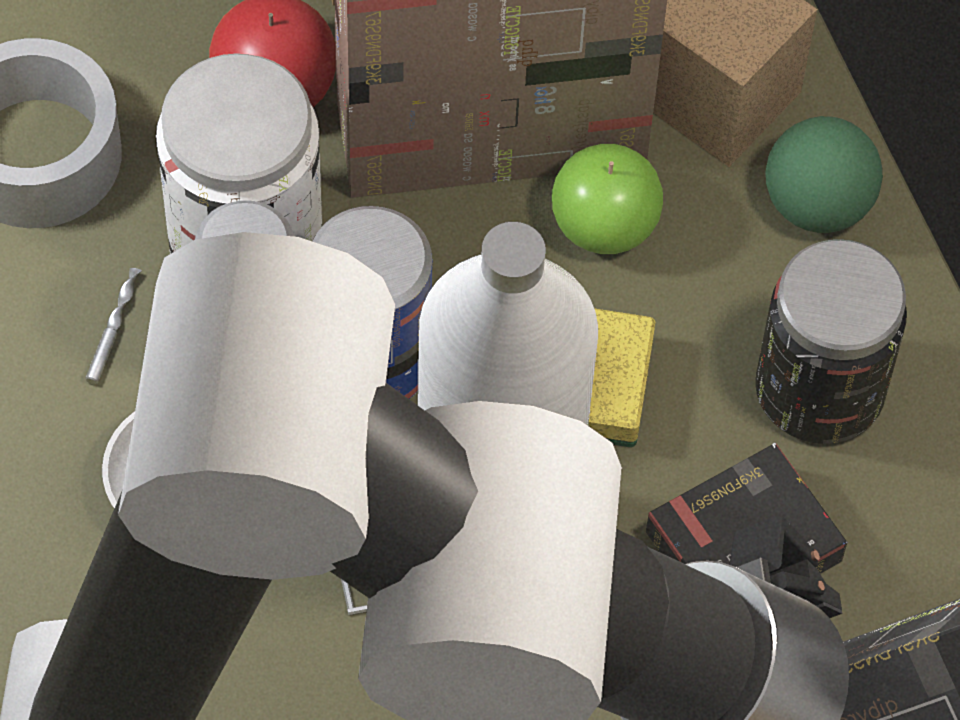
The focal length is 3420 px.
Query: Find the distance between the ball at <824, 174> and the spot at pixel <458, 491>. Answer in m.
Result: 0.67 m
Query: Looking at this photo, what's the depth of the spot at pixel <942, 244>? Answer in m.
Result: 2.68 m
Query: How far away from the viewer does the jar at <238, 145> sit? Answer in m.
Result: 1.83 m
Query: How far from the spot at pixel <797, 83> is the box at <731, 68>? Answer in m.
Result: 0.09 m
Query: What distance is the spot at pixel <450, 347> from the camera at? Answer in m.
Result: 1.65 m
